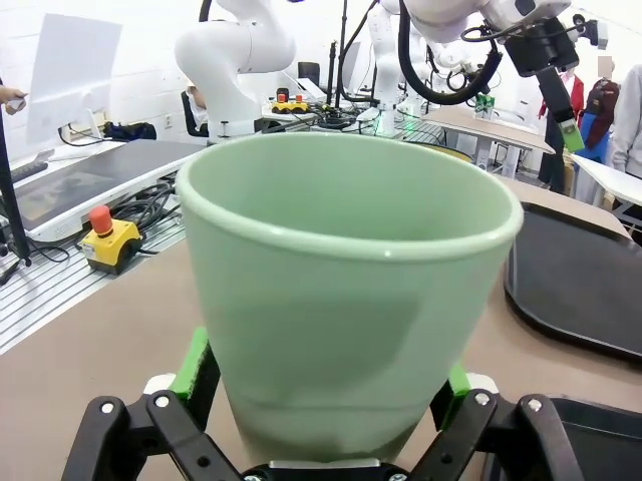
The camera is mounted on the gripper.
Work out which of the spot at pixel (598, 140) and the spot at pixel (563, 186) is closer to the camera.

the spot at pixel (598, 140)

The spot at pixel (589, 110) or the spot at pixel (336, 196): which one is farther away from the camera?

the spot at pixel (589, 110)

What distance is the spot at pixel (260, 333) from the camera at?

0.07 m

